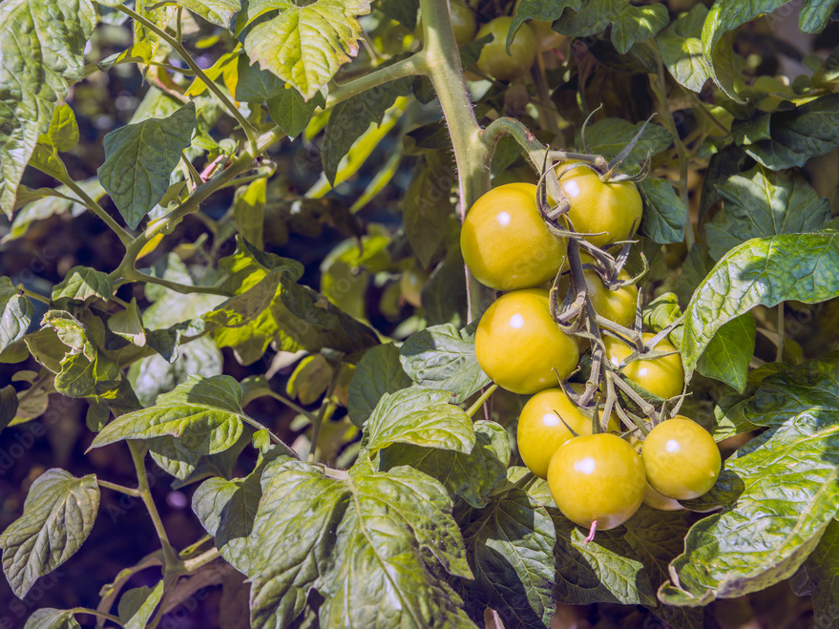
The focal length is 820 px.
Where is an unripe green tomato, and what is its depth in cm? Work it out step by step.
Pixel: (510, 240)
Edge pixels: (487, 192), (533, 285)
Size in pixels = √((533 - 487)² + (285 - 192)²) = 104 px
Physical size ≈ 5.1 cm
Depth = focal length × physical size / size in pixels = 820 × 5.1 / 104 = 40.2 cm
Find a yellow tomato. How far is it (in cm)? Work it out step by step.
Pixel: (524, 344)
Edge pixels: (494, 302), (553, 386)
Size in pixels = √((553 - 494)² + (386 - 302)²) = 103 px
Physical size ≈ 5.0 cm
Depth = focal length × physical size / size in pixels = 820 × 5.0 / 103 = 39.8 cm
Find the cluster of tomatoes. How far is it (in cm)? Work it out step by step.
Pixel: (555, 355)
Edge pixels: (512, 183), (635, 510)
Size in pixels = √((635 - 512)² + (510 - 183)²) = 349 px
Physical size ≈ 16.9 cm
Depth = focal length × physical size / size in pixels = 820 × 16.9 / 349 = 39.7 cm
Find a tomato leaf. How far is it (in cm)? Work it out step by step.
Pixel: (186, 417)
Edge pixels: (93, 440), (240, 406)
Size in pixels = √((240 - 93)² + (440 - 406)²) = 151 px
Physical size ≈ 8.2 cm
Depth = focal length × physical size / size in pixels = 820 × 8.2 / 151 = 44.5 cm
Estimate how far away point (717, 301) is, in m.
0.392
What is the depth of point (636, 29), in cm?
45.6
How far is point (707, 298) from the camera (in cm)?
39.5
